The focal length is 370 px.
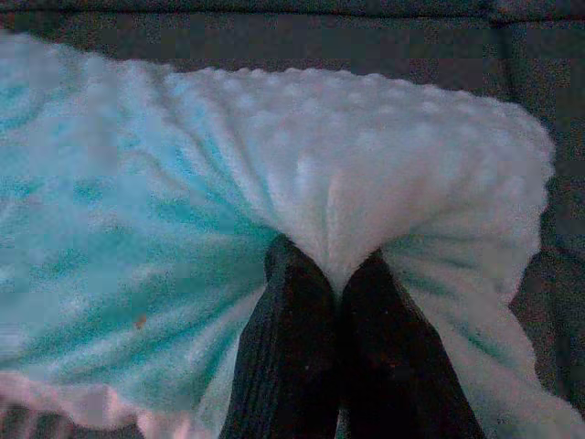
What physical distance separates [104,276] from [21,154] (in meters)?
0.050

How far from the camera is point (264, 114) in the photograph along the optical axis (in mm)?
117

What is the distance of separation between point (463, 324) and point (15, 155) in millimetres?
141

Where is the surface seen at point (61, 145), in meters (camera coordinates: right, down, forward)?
(-0.071, -0.021, 0.113)

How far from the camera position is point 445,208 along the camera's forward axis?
0.341 ft

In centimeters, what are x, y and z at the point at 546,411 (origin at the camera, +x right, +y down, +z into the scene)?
(5.8, 4.4, 8.5)

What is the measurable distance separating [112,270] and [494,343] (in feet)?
0.344

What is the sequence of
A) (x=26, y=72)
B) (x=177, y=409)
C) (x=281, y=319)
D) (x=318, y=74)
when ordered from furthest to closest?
(x=318, y=74), (x=26, y=72), (x=177, y=409), (x=281, y=319)

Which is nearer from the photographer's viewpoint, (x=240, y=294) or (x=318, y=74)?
(x=240, y=294)

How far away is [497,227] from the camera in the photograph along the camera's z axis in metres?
0.115

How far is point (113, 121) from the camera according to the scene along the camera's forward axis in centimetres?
12.1

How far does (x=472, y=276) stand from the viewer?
0.375 ft

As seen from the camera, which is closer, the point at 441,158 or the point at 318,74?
the point at 441,158

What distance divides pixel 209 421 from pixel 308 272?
0.171 ft

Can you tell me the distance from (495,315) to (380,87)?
0.099 m

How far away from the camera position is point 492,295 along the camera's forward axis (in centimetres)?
11.2

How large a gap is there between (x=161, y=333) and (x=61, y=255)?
0.109 feet

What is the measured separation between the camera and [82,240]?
98mm

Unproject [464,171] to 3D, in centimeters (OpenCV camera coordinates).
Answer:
(4.9, -1.3, 10.7)

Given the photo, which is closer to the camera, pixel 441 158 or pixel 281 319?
pixel 281 319

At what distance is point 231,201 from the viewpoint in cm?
9.7

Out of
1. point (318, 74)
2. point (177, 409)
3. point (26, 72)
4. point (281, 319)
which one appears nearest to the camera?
point (281, 319)

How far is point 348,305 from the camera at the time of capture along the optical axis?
0.070m
